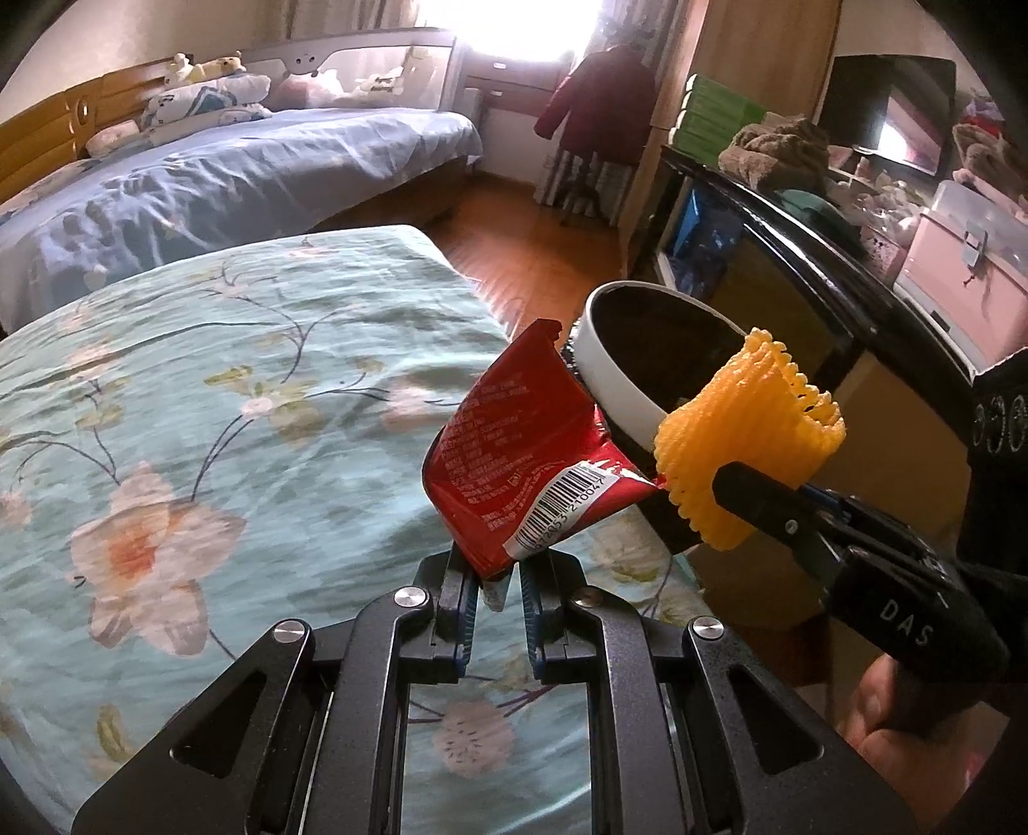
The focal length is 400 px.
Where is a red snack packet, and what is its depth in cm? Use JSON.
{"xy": [526, 465], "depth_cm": 10.0}
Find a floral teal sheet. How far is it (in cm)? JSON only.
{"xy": [219, 430], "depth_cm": 18.2}
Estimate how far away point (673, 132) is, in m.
1.10
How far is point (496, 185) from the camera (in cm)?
230.3
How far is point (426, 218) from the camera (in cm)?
142.9
